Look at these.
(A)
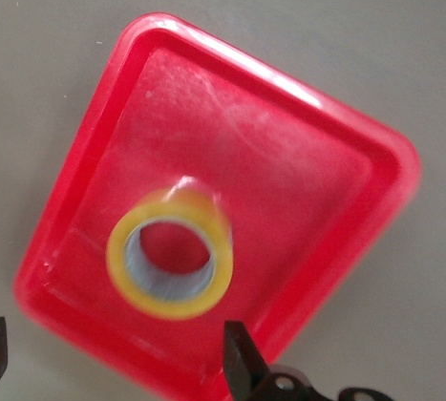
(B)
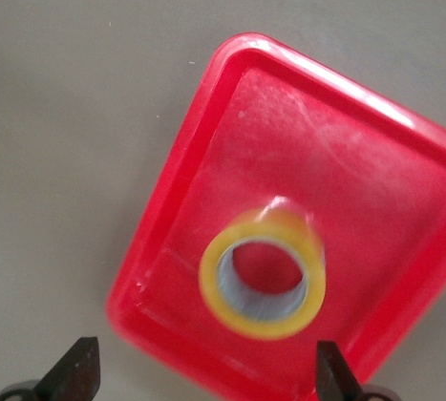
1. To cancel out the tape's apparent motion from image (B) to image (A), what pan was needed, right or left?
left
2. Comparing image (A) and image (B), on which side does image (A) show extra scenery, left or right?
right
